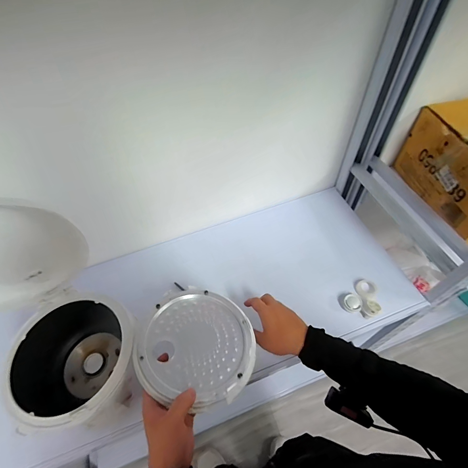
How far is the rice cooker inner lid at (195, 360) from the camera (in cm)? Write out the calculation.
Endpoints: (194, 288), (194, 414)
Real span ≈ 21.0 cm
Span in the image = 414 - 288 = 126 px
Focal length ≈ 280 px
Depth = focal length × real span / span in the image = 280 × 21.0 / 126 = 46.7 cm
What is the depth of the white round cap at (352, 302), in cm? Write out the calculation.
Endpoints: (352, 293), (352, 312)
Real span ≈ 4.4 cm
Span in the image = 312 - 293 = 19 px
Depth = focal length × real span / span in the image = 280 × 4.4 / 19 = 64.8 cm
